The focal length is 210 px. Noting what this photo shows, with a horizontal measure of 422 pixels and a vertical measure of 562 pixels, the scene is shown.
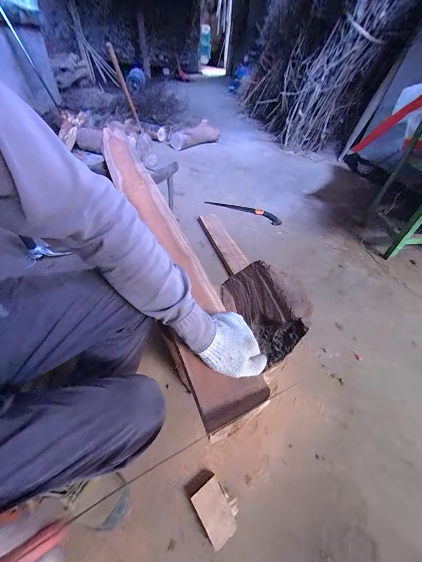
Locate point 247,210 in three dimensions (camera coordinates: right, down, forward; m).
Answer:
(0.244, -0.466, 1.418)

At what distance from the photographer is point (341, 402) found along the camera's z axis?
75.9 centimetres

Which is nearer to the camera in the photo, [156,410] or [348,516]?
[156,410]

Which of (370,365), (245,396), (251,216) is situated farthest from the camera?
(251,216)

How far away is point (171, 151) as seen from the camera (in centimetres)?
203.4

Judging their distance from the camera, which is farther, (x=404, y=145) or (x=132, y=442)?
(x=404, y=145)

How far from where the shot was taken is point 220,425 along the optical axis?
32.5 cm

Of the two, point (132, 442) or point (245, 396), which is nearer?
point (132, 442)

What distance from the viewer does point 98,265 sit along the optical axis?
0.309 metres

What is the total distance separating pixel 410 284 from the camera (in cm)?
114.8

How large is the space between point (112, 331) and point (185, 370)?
0.145 m

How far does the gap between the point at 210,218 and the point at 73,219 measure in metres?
1.143

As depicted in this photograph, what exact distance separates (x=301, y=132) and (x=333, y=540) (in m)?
2.784

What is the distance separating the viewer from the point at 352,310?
1020 millimetres

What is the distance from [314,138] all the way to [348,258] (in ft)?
5.176

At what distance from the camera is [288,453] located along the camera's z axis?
0.662 metres

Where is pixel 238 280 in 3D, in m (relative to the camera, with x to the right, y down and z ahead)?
(0.080, -0.002, 0.626)

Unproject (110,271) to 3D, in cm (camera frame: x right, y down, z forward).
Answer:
(-14.6, -1.4, 30.9)

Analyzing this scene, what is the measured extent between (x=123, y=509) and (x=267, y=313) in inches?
22.88

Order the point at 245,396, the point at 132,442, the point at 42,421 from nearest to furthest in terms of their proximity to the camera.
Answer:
the point at 42,421 → the point at 132,442 → the point at 245,396

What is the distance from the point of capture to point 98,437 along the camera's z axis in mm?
279

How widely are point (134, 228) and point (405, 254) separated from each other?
1.552 m

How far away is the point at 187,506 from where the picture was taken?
0.559m
